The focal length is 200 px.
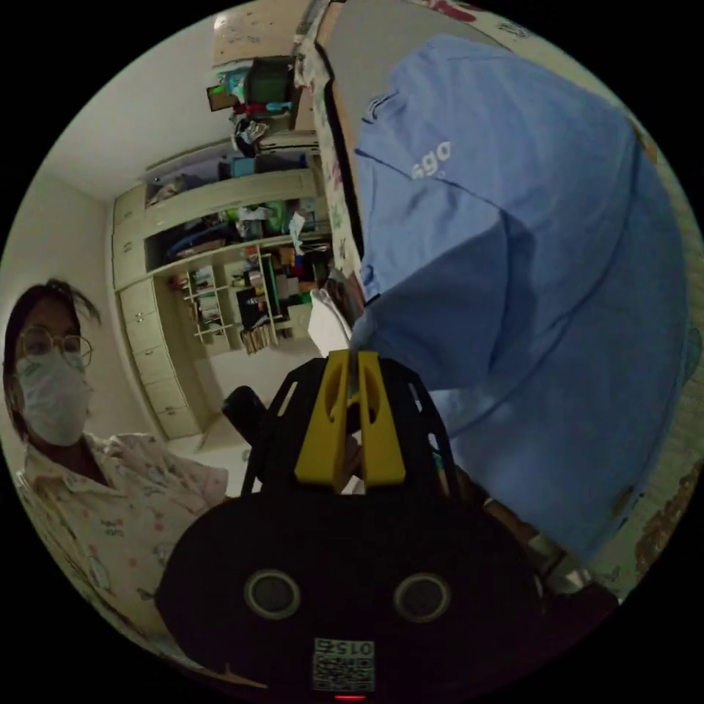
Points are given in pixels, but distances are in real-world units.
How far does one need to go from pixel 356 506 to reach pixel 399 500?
1.2cm

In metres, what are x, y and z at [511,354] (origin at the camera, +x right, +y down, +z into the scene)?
(0.227, -0.002, 0.244)

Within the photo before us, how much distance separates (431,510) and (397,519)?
0.01m

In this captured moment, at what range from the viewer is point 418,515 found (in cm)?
4.4

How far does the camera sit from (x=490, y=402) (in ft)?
0.95

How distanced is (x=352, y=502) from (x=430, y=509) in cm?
2.2

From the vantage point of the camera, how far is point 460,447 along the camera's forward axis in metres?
0.38

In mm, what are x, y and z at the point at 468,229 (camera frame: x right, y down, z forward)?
(181, -199, 260)

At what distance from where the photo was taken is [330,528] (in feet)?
0.14

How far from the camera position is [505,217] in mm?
192

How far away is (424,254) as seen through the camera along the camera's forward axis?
0.39m

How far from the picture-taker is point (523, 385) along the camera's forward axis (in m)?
0.23

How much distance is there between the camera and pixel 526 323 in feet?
0.70

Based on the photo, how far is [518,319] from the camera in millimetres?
224

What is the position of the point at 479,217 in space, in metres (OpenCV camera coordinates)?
(0.187, -0.204, 0.228)
